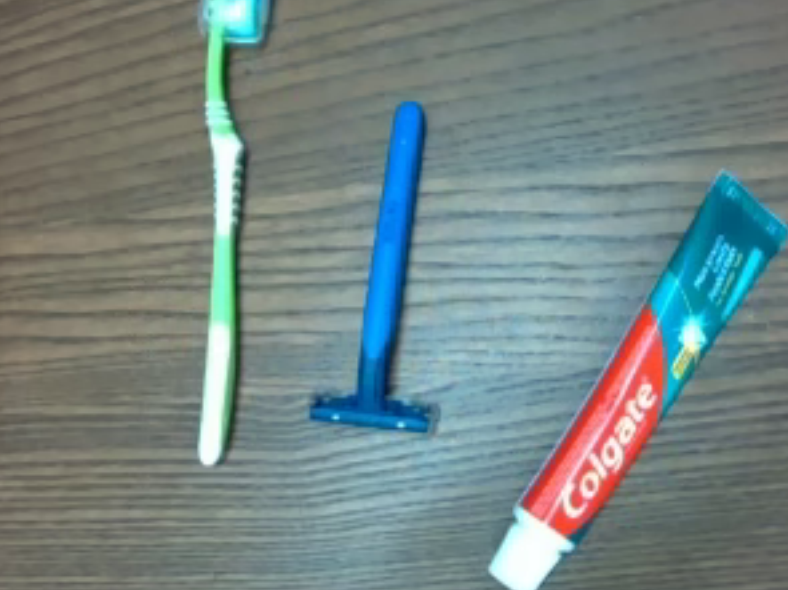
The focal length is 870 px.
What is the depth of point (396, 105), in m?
0.313
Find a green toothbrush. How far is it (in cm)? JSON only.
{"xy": [233, 17], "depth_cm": 31.8}
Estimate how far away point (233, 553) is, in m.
0.301
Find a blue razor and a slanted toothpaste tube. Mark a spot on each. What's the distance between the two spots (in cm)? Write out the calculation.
Blue razor: at (369, 409), depth ~ 29.0 cm
Slanted toothpaste tube: at (733, 241), depth ~ 27.4 cm
Offset across the image ~ 12.8 cm
Depth offset = 29.0 - 27.4 = 1.6 cm
Distance = sqrt(offset across the image**2 + depth offset**2) = sqrt(12.8**2 + 1.6**2) = 12.9 cm
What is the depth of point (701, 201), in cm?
28.9
